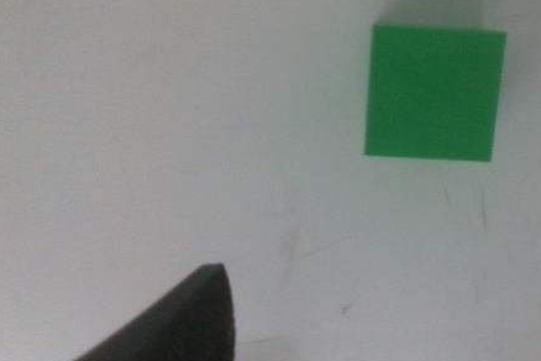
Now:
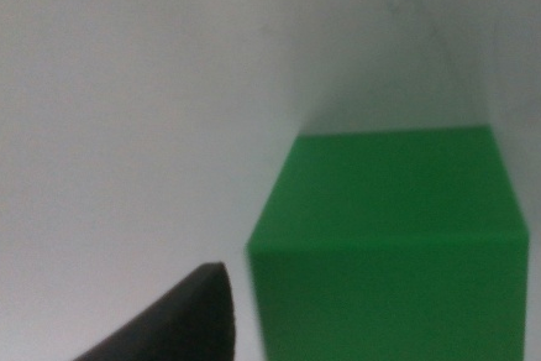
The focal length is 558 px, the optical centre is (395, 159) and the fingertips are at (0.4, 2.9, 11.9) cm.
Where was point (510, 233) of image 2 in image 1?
[494, 29]
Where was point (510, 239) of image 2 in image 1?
[494, 32]
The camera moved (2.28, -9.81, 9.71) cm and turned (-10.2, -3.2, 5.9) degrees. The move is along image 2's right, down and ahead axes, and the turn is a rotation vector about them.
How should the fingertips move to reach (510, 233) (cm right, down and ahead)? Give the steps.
Same point in image 1: (494, 29)
Lens distortion: small
Corrected for the turn = (494, 29) rotated by (10.2, 3.2, -5.9) degrees = (513, -96)
Parallax in y = -96 − 233 = -329 px
Pixels from centre = -96 − 159 = -255 px
Depth = (focal length × move down − pixels from centre × move ahead) ÷ parallax = (558 × (-9.81) − (-255) × 9.71) ÷ (-329) = (-5473.98 − (-2476.05)) ÷ (-329) = -2997.93 ÷ (-329) = 9.1 cm
Right of the camera = (x − centre x) × depth ÷ focal length = (510 − 395) × 9.1 ÷ 558 = 1.9 cm
Down from the camera = (y − centre y) × depth ÷ focal length = (233 − 159) × 9.1 ÷ 558 = 1.2 cm
Offset = (right, down, depth) − fingertips = (1.9, 1.2, 9.1) − (0.4, 2.9, 11.9) = (1.5, -1.7, -2.8) cm
Would the fingertips close on that exact spot? no
